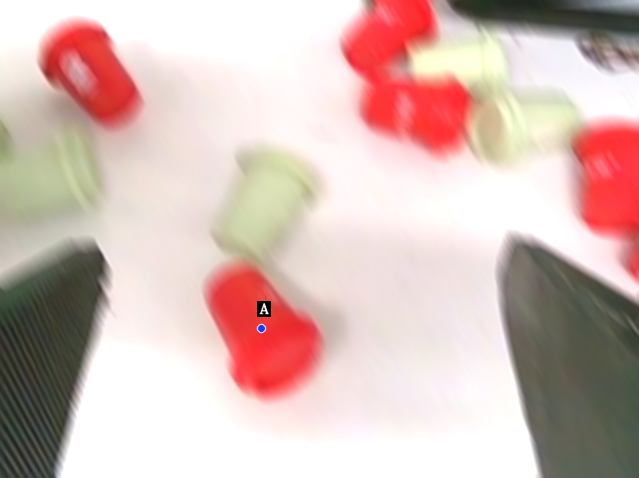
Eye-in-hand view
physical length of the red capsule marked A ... 4.9cm
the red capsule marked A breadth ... 3.0cm
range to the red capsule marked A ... 28.7cm
